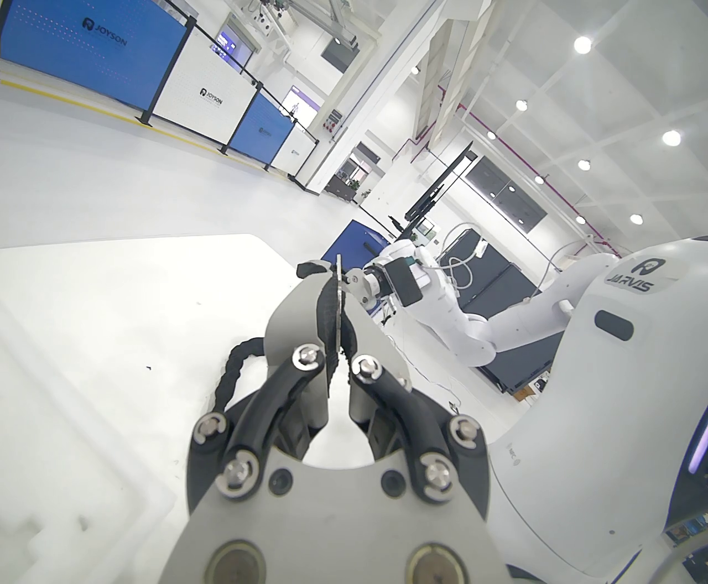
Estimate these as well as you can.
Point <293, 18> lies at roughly 17 ft from the camera.
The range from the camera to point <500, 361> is 13 ft.
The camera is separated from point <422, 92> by 19 ft.
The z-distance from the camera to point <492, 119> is 19 ft.
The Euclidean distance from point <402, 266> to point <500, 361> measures 15 ft.
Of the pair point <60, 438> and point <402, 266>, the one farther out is point <402, 266>.
